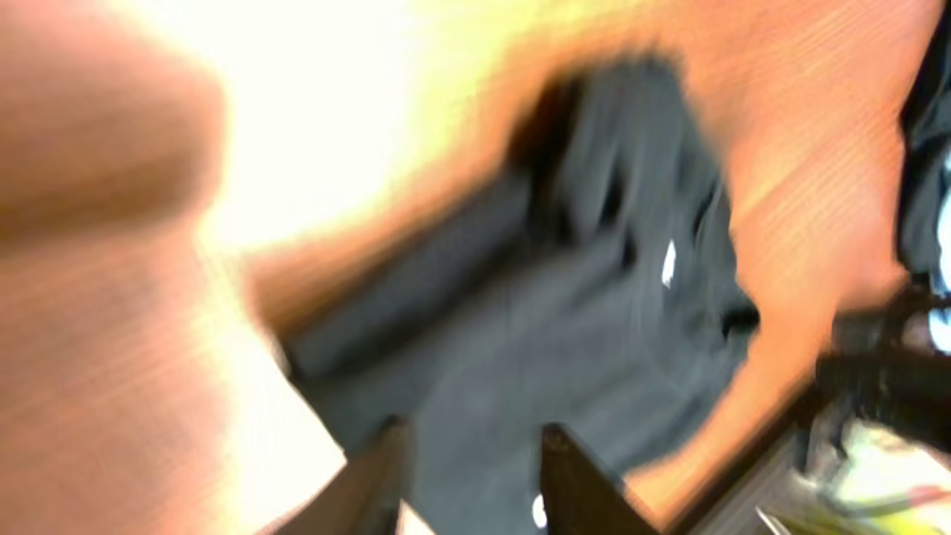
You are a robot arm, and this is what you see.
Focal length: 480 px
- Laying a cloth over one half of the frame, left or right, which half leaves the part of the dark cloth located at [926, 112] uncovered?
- Left.
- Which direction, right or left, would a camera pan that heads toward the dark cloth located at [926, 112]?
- Right.
